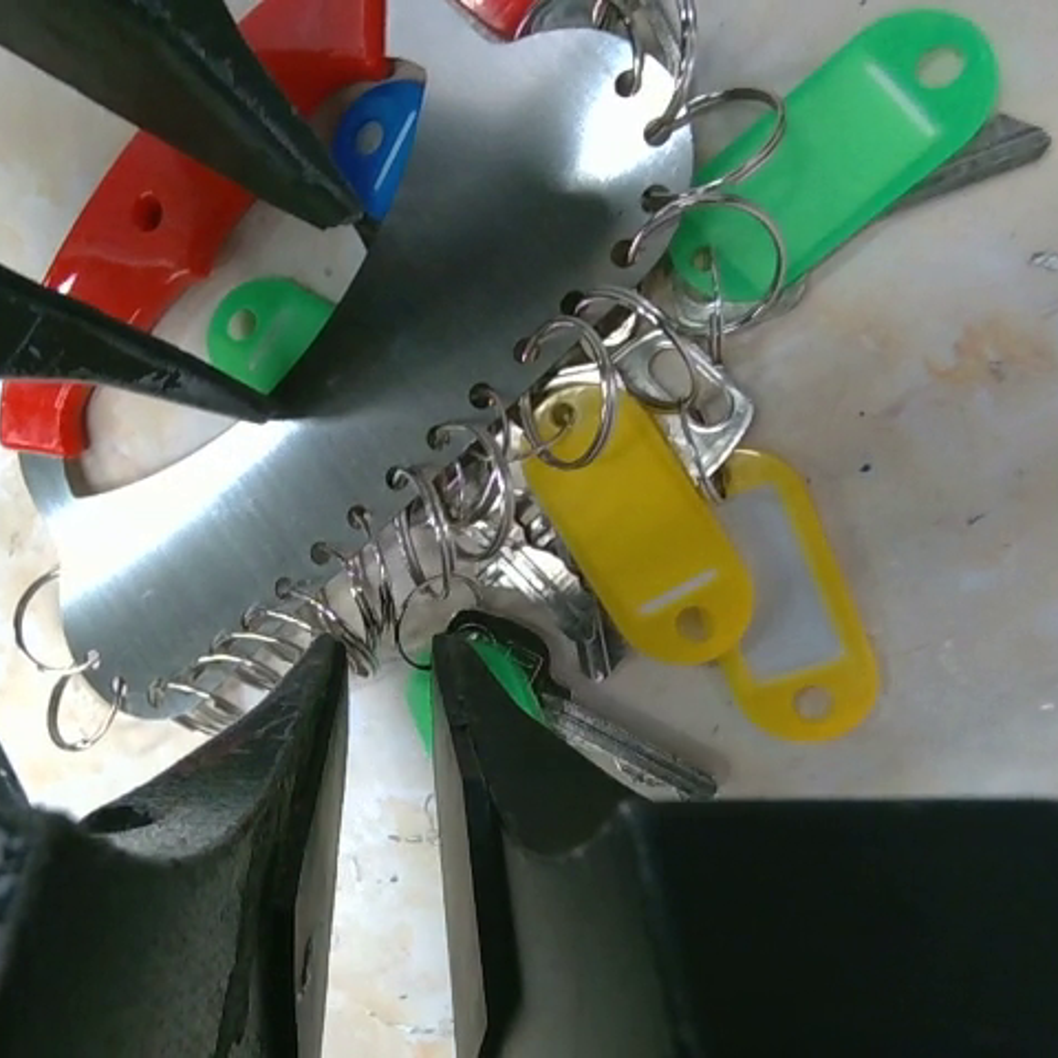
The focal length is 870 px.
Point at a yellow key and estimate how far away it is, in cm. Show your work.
Pixel: (801, 673)
Endpoints: (725, 476), (827, 737)
Size in pixels = √((827 − 725)² + (737 − 476)²) = 280 px
True size ≈ 4.5 cm
Depth = focal length × true size / size in pixels = 870 × 4.5 / 280 = 14.0 cm
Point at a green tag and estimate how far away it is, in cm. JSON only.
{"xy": [267, 320], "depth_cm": 15.8}
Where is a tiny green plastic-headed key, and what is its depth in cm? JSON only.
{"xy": [904, 98], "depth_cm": 12.0}
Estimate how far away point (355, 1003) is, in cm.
17.5
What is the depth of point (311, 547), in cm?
16.0
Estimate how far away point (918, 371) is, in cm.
12.7
